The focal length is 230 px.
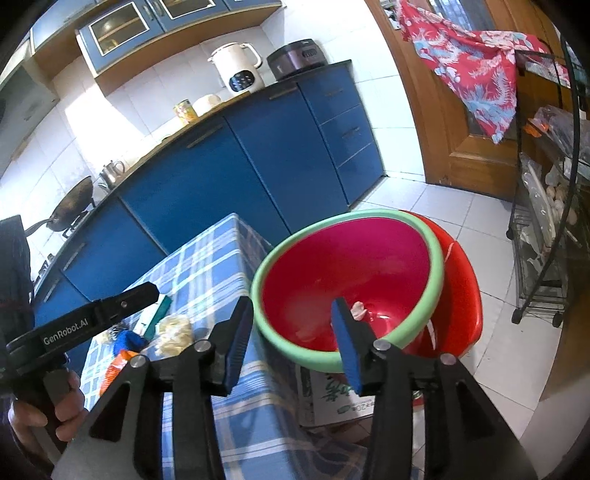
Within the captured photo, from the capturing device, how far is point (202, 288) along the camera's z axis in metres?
0.342

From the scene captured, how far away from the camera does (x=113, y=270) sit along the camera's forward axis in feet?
2.051

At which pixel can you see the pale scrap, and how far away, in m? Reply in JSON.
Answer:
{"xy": [358, 309], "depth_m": 0.447}

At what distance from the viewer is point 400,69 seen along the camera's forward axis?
73.1cm

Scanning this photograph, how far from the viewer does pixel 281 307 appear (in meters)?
0.341

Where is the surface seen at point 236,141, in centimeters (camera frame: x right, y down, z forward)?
(-21.3, -38.9, 77.2)

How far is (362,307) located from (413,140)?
1036 mm

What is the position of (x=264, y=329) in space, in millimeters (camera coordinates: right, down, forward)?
(-32, 96, 242)

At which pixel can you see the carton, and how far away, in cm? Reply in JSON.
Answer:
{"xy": [328, 399], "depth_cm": 36.1}

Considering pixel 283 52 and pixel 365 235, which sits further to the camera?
pixel 283 52

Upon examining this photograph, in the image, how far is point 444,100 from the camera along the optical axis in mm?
690

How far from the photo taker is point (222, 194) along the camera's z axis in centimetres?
80.7

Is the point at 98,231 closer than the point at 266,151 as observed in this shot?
Yes

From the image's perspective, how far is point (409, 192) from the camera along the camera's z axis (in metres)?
1.155

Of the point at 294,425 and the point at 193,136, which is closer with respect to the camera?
the point at 294,425

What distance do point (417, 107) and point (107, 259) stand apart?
146.9cm

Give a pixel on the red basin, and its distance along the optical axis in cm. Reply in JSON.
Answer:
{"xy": [350, 273], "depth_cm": 41.7}

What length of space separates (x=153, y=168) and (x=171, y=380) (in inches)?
30.43

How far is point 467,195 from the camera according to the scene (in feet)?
3.000

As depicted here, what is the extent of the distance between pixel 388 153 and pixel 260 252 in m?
1.124
